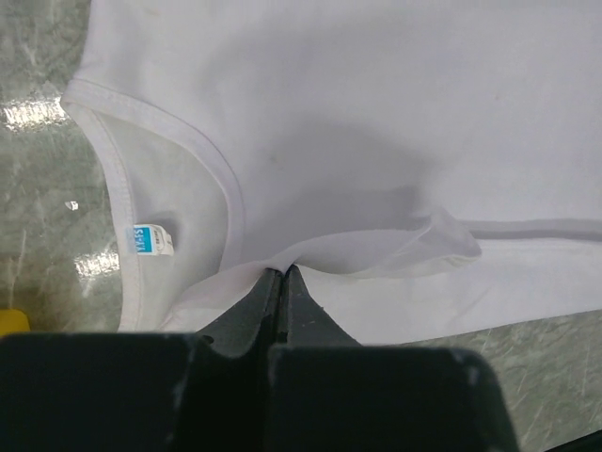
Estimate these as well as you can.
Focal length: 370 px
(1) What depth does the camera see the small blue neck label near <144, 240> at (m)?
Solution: 0.253
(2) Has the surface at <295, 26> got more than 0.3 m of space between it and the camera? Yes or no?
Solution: no
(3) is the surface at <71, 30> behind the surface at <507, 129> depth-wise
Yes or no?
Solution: no
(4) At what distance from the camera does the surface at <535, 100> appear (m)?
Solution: 0.294
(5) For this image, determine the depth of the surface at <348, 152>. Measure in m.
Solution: 0.269
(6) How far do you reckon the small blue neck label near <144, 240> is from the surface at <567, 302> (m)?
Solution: 0.420
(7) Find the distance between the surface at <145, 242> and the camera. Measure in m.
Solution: 0.254
